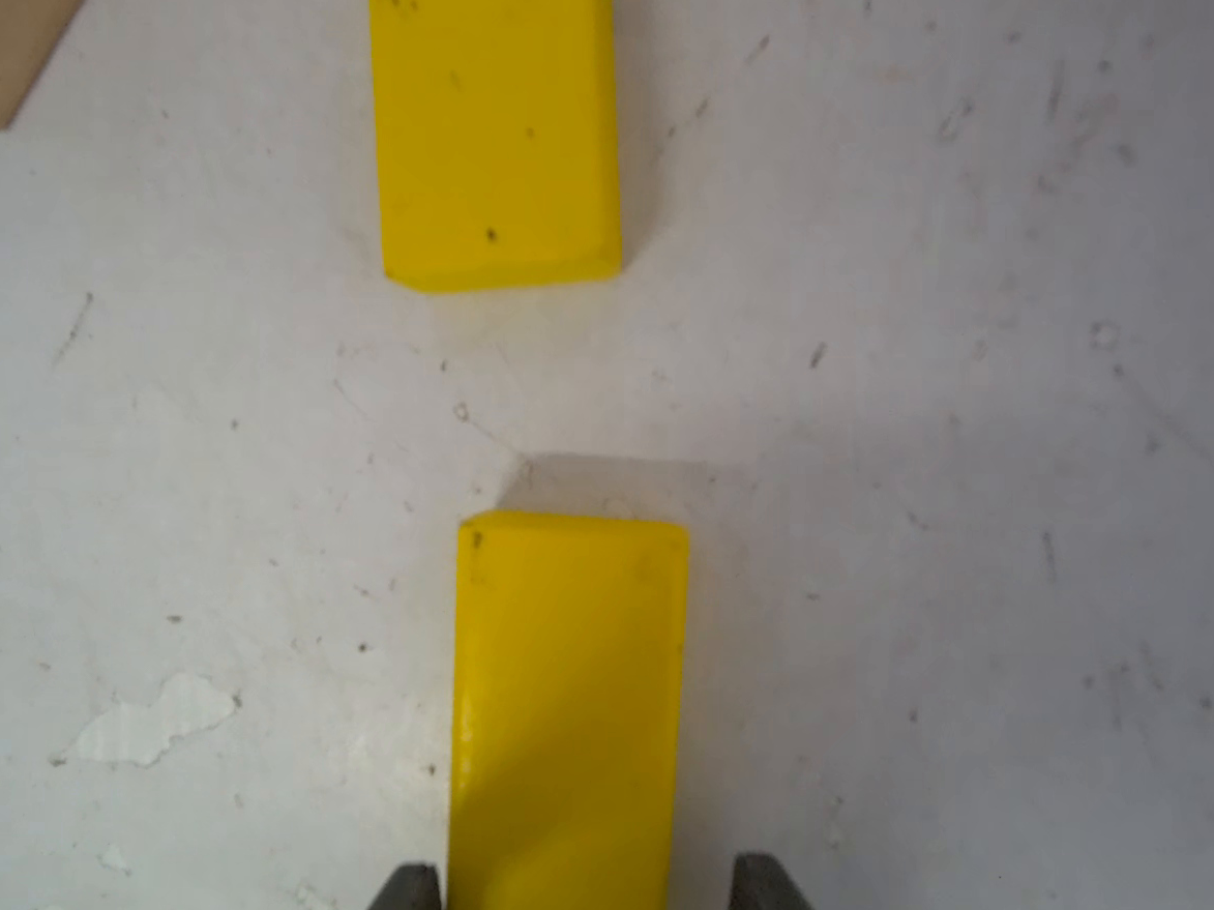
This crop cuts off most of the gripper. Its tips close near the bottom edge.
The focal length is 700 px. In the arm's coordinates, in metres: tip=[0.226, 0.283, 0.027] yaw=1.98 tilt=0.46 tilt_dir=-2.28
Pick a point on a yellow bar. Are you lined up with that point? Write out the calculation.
Yellow bar: pixel (573, 590)
Spot straight below the gripper: (584, 902)
Offset right in the image ~ 0.000 m
Offset up in the image ~ 0.042 m
Image right, in the arm's axes = (cos(yaw), sin(yaw)) = (cos(1.98), sin(1.98)) = (-0.398, 0.917)
Image up, in the arm's axes = (-sin(yaw), cos(yaw)) = (-0.917, -0.398)
Move = offset right * image right + offset up * image up = 0.000 * (-0.398, 0.917) + 0.042 * (-0.917, -0.398) = (-0.039, -0.017) m
New position = tip + move = (0.226, 0.283) + (-0.039, -0.017) = (0.187, 0.266) m
Distance to move = sqrt((-0.039)**2 + (-0.017)**2) = 0.043 m
Lined up (within 0.02 m)? 0.043 >= 0.02, so no
